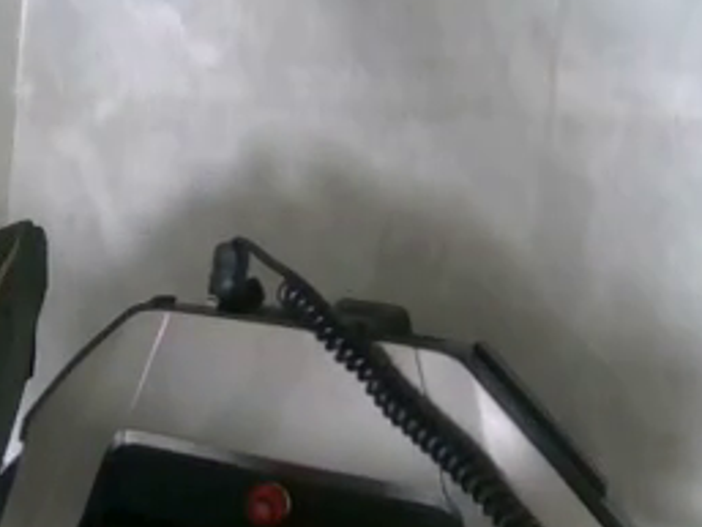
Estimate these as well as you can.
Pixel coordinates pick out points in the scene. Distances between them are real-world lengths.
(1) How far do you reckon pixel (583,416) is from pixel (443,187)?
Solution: 229 mm.
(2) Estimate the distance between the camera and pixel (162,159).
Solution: 893 mm.
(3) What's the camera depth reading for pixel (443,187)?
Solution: 799 mm.
